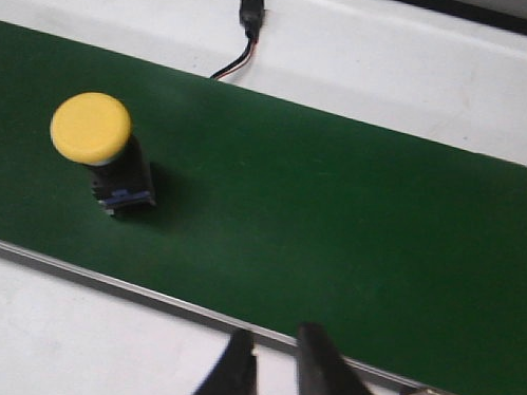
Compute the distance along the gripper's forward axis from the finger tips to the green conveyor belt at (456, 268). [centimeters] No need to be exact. Something like 18 centimeters.
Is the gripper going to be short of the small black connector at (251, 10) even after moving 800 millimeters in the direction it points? nope
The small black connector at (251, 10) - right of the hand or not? nope
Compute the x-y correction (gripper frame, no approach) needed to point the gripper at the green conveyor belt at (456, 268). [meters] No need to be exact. You'd move 0.10 meters right and 0.06 meters down.
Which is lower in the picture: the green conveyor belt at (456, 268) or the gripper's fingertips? The gripper's fingertips are lower in the picture.
